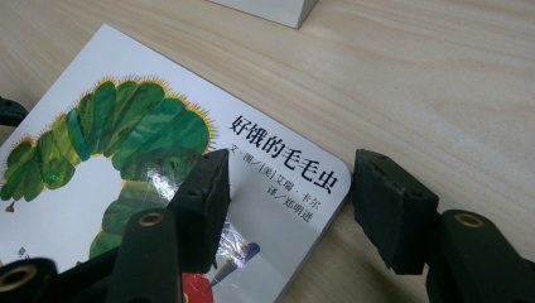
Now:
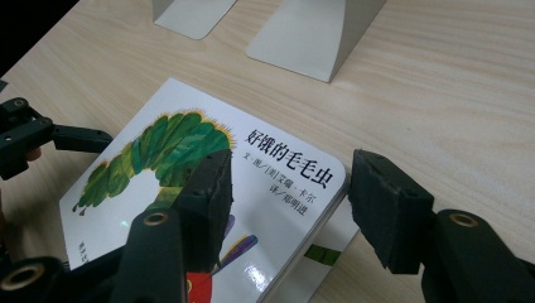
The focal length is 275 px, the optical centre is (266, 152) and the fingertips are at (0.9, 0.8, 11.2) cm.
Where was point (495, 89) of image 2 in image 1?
[513, 32]
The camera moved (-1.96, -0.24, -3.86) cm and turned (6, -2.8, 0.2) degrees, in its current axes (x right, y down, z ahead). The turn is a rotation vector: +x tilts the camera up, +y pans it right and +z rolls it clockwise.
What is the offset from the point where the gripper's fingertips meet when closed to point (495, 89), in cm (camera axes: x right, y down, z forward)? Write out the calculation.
In image 1: (513, 32)
Lens distortion: small
With the camera's turn undone = (513, 32) rotated by (-6, 2.8, -0.2) degrees = (527, 59)
Disparity in x = 527 - 495 = 32 px
Pixels from centre = 527 - 266 = 261 px
Depth = (focal length * move right - pixels from centre * move ahead) / disparity = (275 * (-1.96) - 261 * (-3.86)) / 32 = (-539 - (-1007.46)) / 32 = 468.46 / 32 = 14.6 cm
Right of the camera ≈ 12.3 cm
Down from the camera ≈ -3.4 cm
Offset = (right, down, depth) - fingertips = (12.3, -3.4, 14.6) - (0.9, 0.8, 11.2) = (11.4, -4.2, 3.4) cm
Would closing now pinch that exact spot? no
